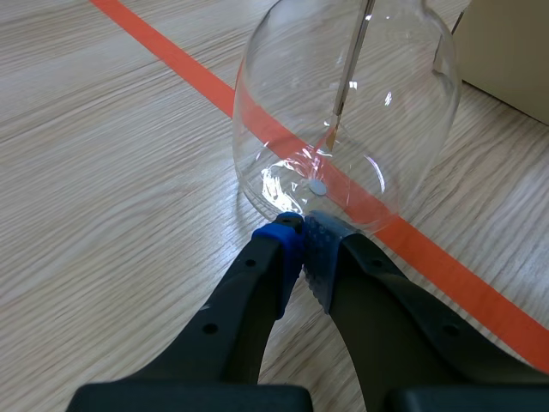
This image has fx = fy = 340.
The spot at pixel (211, 124) is how far from the camera?
Options: 4.0 inches | 8.4 inches
8.4 inches
Can you tell how far the spot at pixel (233, 33) is from the camera?
Options: 5.4 inches | 10.9 inches | 2.7 inches | 21.8 inches
10.9 inches
Checking: how far is the spot at pixel (145, 324) from my camera right now?
Options: 2.6 inches | 5.6 inches | 1.2 inches
5.6 inches
Work out which of the spot at pixel (92, 372) and the spot at pixel (411, 209) is closer to the camera.
Options: the spot at pixel (411, 209) | the spot at pixel (92, 372)
the spot at pixel (92, 372)
Check whether the distance from the camera to the spot at pixel (467, 112) is below 5 inches.
Options: No | Yes
No
I want to know how far the spot at pixel (52, 233) is from the camera.
Options: 28.0 inches | 13.5 inches | 6.5 inches
6.5 inches
Measure how far the spot at pixel (145, 324) and the spot at pixel (233, 33) are from each other.
Options: 17.9 inches | 9.3 inches
9.3 inches
Find the distance between the spot at pixel (211, 124) and the spot at pixel (92, 372).
Options: 1.7 inches | 5.8 inches | 3.2 inches | 1.0 inches
5.8 inches
